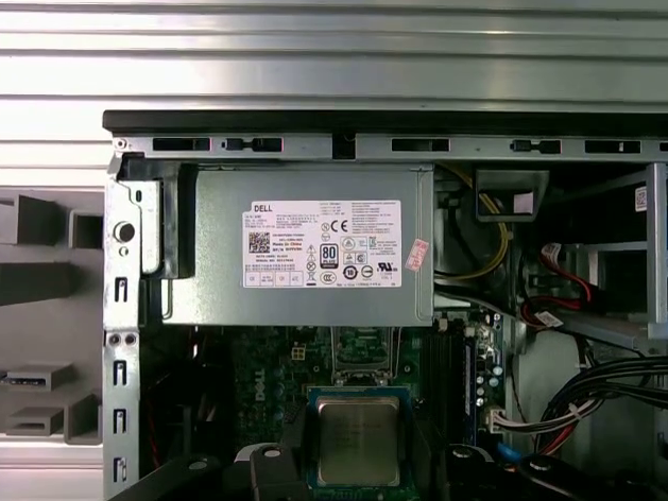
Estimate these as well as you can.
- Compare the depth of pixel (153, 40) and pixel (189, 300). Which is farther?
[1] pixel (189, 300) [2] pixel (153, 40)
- 2
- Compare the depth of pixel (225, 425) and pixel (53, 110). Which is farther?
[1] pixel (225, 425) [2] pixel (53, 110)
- 2
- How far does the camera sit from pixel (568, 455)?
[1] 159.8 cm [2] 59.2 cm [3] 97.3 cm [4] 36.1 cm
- 4
